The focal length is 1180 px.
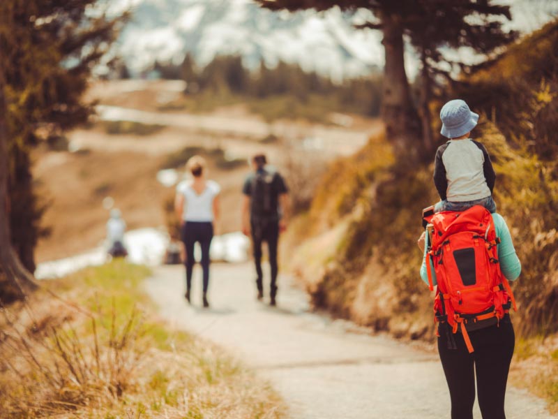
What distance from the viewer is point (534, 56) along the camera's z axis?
1427cm

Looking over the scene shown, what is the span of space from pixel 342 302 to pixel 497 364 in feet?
31.8

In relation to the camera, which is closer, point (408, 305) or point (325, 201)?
point (408, 305)

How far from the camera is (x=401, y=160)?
1719cm

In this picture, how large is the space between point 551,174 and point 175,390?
450cm

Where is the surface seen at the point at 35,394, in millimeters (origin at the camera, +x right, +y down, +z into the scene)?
(-1821, 1384, 8797)

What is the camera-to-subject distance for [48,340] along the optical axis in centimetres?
1184

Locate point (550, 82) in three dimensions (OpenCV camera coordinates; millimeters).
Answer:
(2729, -1272, 11828)

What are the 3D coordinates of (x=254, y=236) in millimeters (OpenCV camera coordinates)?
(-328, 366, 16047)

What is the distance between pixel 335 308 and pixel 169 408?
8.15 meters

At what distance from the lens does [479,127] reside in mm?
13453

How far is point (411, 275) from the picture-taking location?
13.1 m

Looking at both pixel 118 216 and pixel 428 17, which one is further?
pixel 118 216

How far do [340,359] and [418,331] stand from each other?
3.90 ft

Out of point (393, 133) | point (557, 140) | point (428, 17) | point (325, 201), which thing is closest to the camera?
point (557, 140)

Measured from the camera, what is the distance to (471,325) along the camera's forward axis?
228 inches

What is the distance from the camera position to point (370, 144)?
26.5m

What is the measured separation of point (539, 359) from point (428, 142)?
7.38 meters

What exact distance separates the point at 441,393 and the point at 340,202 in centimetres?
1341

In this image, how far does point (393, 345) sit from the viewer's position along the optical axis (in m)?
12.4

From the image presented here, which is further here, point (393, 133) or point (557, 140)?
point (393, 133)

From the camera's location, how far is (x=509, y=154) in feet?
37.2

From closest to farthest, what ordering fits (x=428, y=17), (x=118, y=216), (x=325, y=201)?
(x=428, y=17) < (x=325, y=201) < (x=118, y=216)
